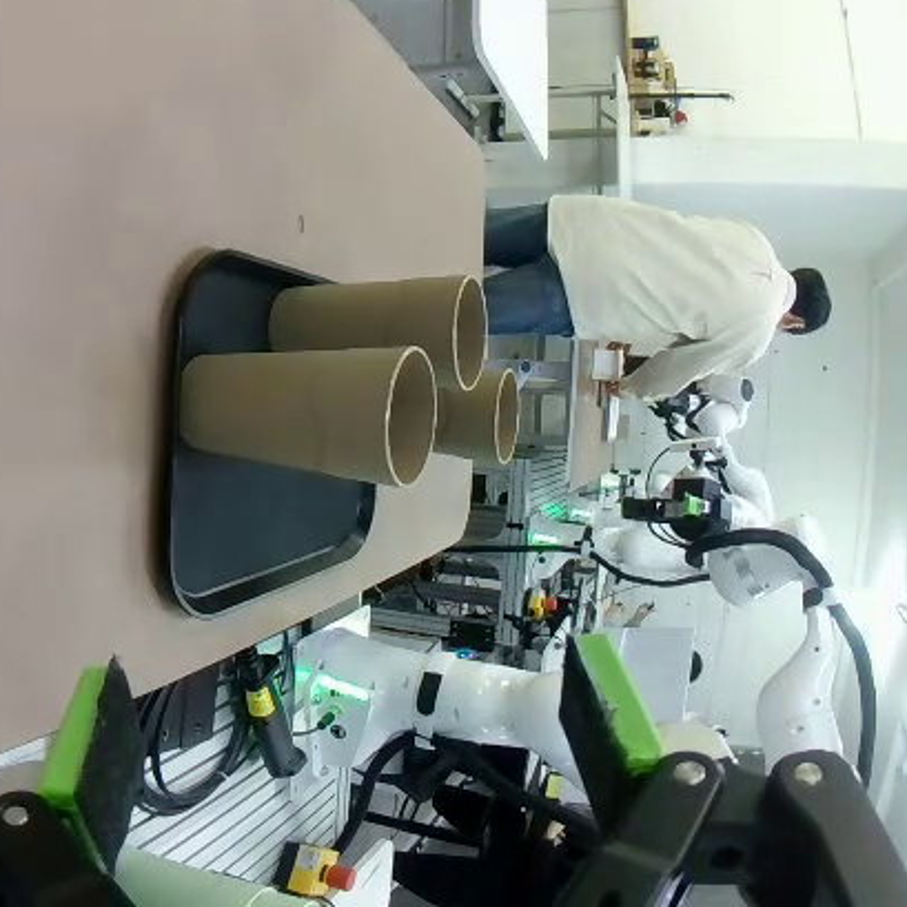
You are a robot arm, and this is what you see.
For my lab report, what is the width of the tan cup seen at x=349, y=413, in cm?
7.0
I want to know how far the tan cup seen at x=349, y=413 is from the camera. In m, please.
0.458
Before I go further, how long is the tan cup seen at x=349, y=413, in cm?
16.6
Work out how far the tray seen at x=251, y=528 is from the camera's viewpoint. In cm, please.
62.5
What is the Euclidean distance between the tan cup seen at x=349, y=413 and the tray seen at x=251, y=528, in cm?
20.9
